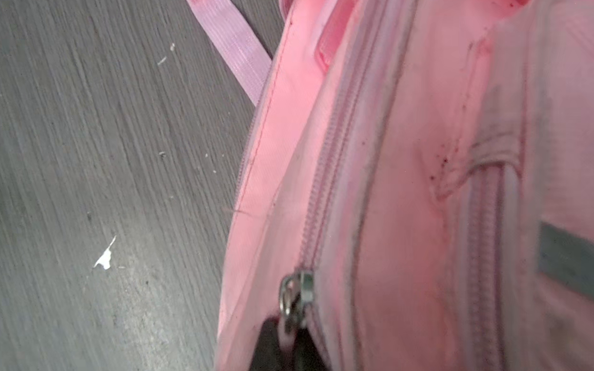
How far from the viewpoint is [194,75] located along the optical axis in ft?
0.659

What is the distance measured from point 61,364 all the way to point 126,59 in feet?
0.583

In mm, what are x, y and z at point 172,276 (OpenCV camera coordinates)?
(-78, 52, 204)

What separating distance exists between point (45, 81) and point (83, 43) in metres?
0.032

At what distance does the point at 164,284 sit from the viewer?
0.204m

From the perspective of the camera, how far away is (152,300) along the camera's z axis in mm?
204

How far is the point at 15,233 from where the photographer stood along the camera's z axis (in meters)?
0.192

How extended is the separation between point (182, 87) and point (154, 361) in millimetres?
160

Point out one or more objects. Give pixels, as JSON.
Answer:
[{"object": "metal zip slider", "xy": [297, 291]}]

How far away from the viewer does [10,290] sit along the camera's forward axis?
7.59 inches

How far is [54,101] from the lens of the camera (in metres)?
0.191

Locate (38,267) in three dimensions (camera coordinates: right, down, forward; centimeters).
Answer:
(-15.6, 4.5, 19.4)

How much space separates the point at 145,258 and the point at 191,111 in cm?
9.0

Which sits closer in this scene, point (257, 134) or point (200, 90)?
point (257, 134)

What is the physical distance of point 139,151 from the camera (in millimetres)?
199

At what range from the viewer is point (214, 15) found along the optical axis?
0.659 feet

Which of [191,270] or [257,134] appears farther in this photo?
[191,270]
